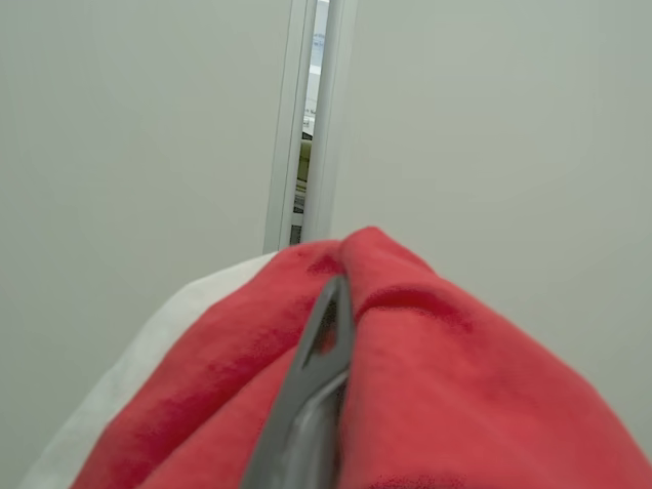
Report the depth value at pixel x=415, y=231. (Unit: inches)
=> 26.2 in.
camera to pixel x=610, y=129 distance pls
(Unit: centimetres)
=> 72.7 cm.
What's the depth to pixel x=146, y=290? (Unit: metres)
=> 0.591 m.
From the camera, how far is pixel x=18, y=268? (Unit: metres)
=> 0.558 m.
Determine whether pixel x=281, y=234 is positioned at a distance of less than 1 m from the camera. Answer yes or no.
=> Yes.
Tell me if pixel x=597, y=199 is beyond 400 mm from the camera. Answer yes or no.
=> Yes.
